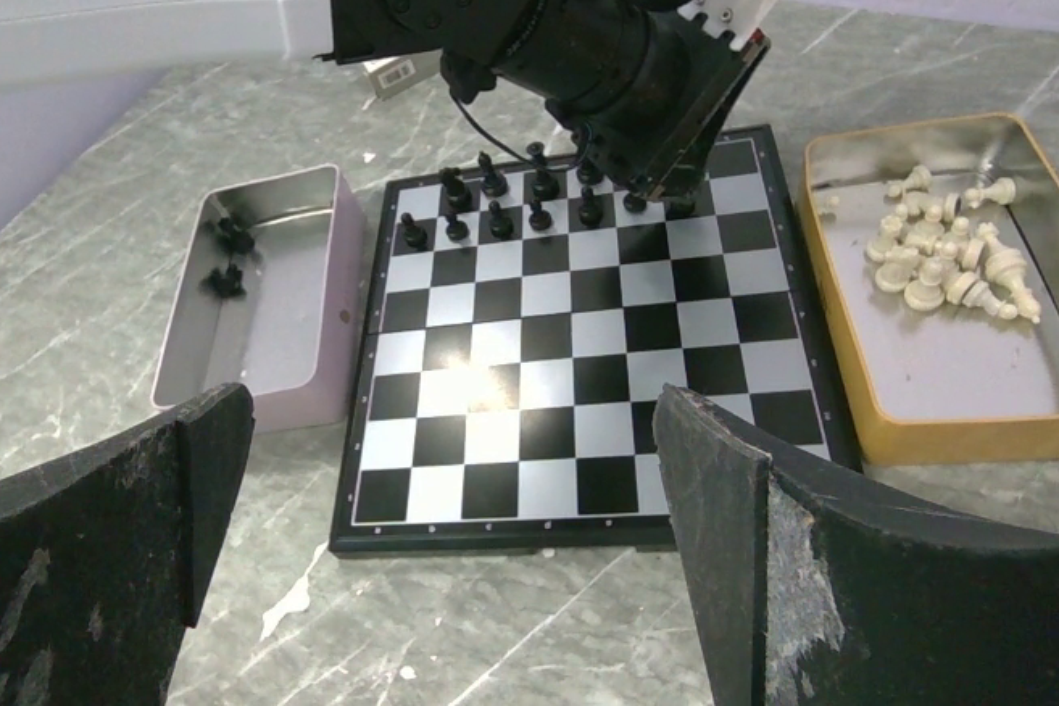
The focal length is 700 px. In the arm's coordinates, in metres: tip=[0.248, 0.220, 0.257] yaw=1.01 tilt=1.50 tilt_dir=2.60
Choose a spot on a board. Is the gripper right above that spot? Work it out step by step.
Board: pixel (534, 331)
Where the gripper would land: (591, 639)
Gap right in the image ≈ -0.017 m
Gap up in the image ≈ 0.174 m
Image right, in the arm's axes = (cos(yaw), sin(yaw)) = (cos(1.01), sin(1.01)) = (0.532, 0.847)
Image up, in the arm's axes = (-sin(yaw), cos(yaw)) = (-0.847, 0.532)
Move = gap right · image right + gap up · image up = -0.017 · (0.532, 0.847) + 0.174 · (-0.847, 0.532) = (-0.156, 0.078) m
Goal = tip + move = (0.248, 0.220) + (-0.156, 0.078) = (0.092, 0.298) m
Length of the move = √((-0.156)² + 0.078²) = 0.174 m
Lined up (within 0.02 m)? 0.174 ≥ 0.02, so no
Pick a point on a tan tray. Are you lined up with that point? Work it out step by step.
Tan tray: pixel (975, 387)
Where the gripper would land: (591, 639)
Gap right in the image ≈ 0.212 m
Gap up in the image ≈ 0.110 m
Image right, in the arm's axes = (cos(yaw), sin(yaw)) = (cos(1.01), sin(1.01)) = (0.532, 0.847)
Image up, in the arm's axes = (-sin(yaw), cos(yaw)) = (-0.847, 0.532)
Move = gap right · image right + gap up · image up = 0.212 · (0.532, 0.847) + 0.110 · (-0.847, 0.532) = (0.020, 0.238) m
Goal = tip + move = (0.248, 0.220) + (0.020, 0.238) = (0.268, 0.458) m
Length of the move = √(0.020² + 0.238²) = 0.239 m
Lined up (within 0.02 m)? 0.239 ≥ 0.02, so no
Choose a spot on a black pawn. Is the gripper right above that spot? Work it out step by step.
Black pawn: pixel (416, 237)
Where the gripper would land: (591, 639)
Gap right in the image ≈ -0.097 m
Gap up in the image ≈ 0.264 m
Image right, in the arm's axes = (cos(yaw), sin(yaw)) = (cos(1.01), sin(1.01)) = (0.532, 0.847)
Image up, in the arm's axes = (-sin(yaw), cos(yaw)) = (-0.847, 0.532)
Move = gap right · image right + gap up · image up = -0.097 · (0.532, 0.847) + 0.264 · (-0.847, 0.532) = (-0.275, 0.058) m
Goal = tip + move = (0.248, 0.220) + (-0.275, 0.058) = (-0.027, 0.278) m
Length of the move = √((-0.275)² + 0.058²) = 0.281 m
Lined up (within 0.02 m)? 0.281 ≥ 0.02, so no
